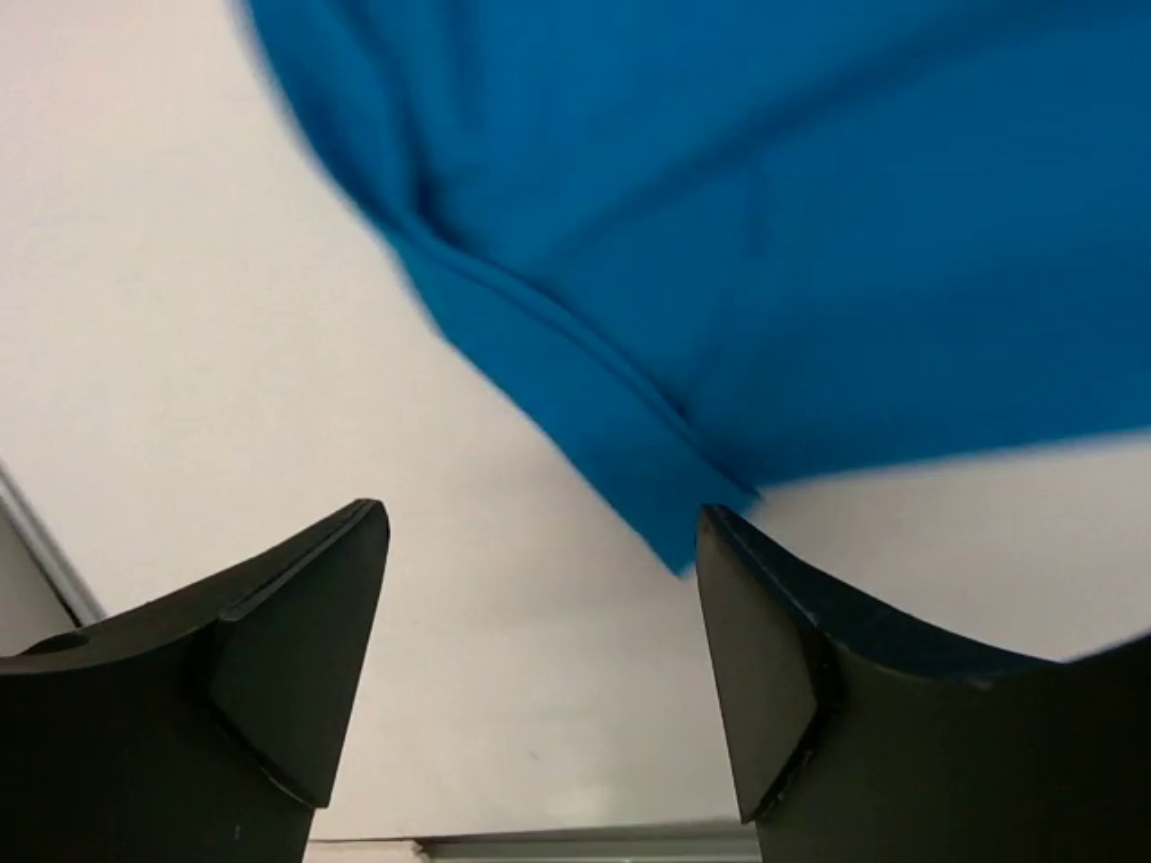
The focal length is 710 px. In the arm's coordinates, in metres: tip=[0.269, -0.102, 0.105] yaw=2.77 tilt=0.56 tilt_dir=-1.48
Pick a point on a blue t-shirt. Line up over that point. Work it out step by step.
Blue t-shirt: at (758, 243)
Where the gripper would land: (625, 385)
Error right in the picture ≈ 0.038 m
Error up in the picture ≈ 0.047 m
Picture right, in the arm's axes = (cos(yaw), sin(yaw)) = (cos(2.77), sin(2.77)) = (-0.932, 0.363)
Picture up, in the arm's axes = (-sin(yaw), cos(yaw)) = (-0.363, -0.932)
Move = error right * picture right + error up * picture up = 0.038 * (-0.932, 0.363) + 0.047 * (-0.363, -0.932) = (-0.052, -0.030) m
Goal = tip + move = (0.269, -0.102) + (-0.052, -0.030) = (0.217, -0.132) m
Distance to move = sqrt((-0.052)^2 + (-0.030)^2) = 0.060 m
Lined up to begin with (within 0.02 m)? 0.060 >= 0.02, so no
